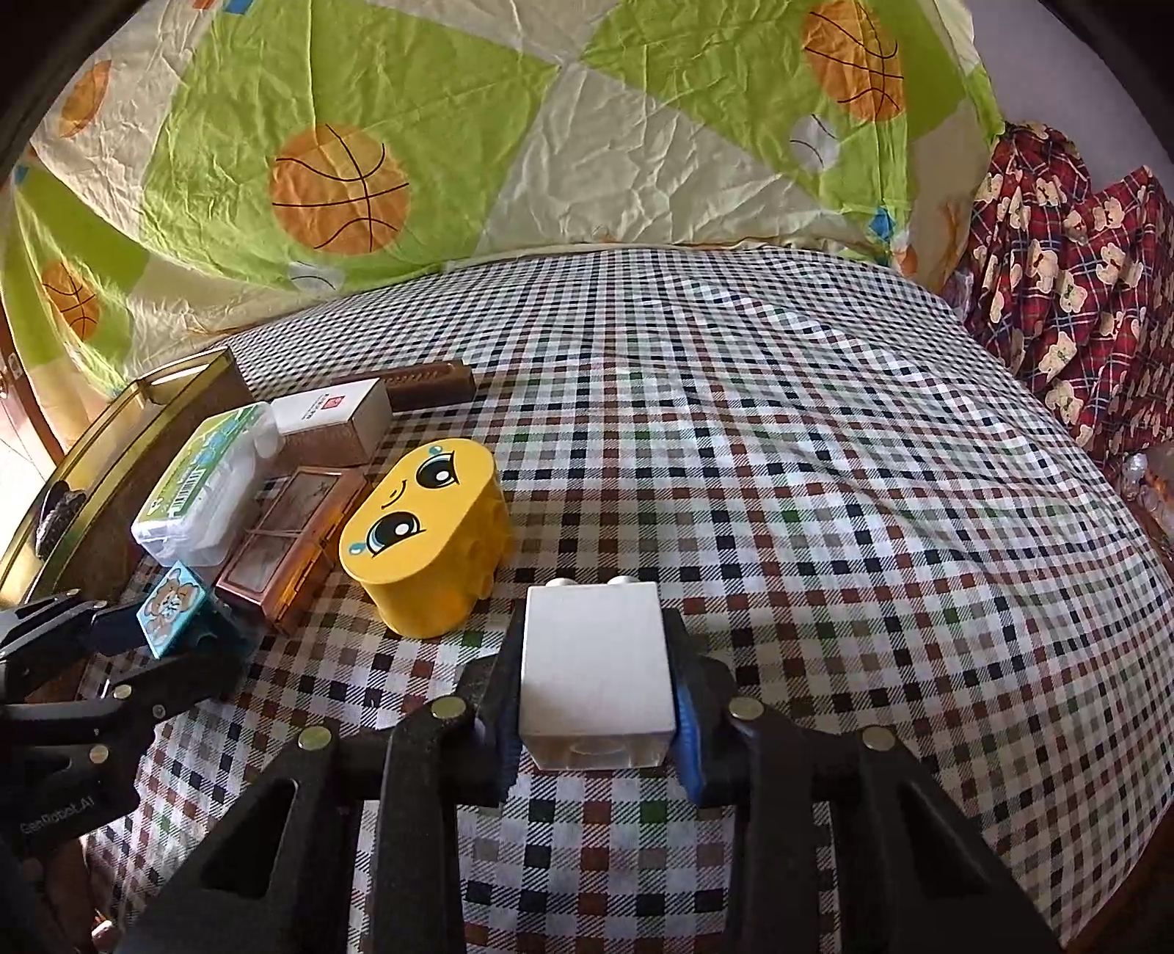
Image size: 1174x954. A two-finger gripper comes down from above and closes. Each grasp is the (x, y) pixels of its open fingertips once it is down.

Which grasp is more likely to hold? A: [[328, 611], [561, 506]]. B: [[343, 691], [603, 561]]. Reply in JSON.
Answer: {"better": "A", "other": "slips"}

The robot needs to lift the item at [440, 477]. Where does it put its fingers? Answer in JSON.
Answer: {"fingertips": [[349, 620], [534, 492]]}

